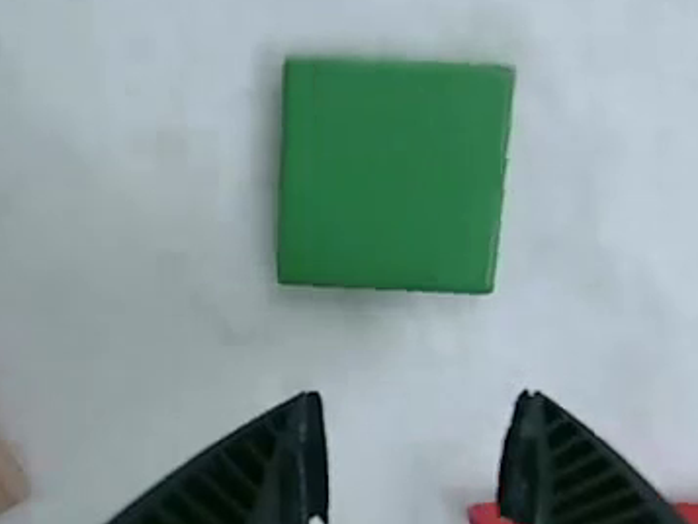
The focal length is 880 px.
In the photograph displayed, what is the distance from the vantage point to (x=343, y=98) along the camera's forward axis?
137 millimetres

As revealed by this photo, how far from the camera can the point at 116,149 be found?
15.0cm

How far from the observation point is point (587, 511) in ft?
0.33

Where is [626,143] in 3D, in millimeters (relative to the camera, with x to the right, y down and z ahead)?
(45, -19, 141)

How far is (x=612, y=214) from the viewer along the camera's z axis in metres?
0.14

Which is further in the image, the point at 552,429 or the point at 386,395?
the point at 386,395

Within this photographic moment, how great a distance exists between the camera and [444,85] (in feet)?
0.44

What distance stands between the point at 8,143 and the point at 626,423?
0.12 meters

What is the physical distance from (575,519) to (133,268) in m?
0.09

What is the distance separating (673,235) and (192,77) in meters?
0.08

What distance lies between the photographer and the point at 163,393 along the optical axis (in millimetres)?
158

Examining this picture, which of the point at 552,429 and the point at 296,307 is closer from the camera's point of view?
the point at 552,429

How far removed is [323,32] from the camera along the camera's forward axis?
0.14 meters

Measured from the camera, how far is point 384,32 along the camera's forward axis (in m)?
0.14

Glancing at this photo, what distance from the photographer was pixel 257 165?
148 millimetres

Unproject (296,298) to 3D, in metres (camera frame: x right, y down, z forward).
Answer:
(-0.009, 0.006, 0.152)

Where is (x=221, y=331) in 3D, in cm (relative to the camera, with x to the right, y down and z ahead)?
(-2.2, 1.2, 15.5)

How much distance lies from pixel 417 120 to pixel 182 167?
0.134ft

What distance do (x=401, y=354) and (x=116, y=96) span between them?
6.4 cm

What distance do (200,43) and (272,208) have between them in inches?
1.11
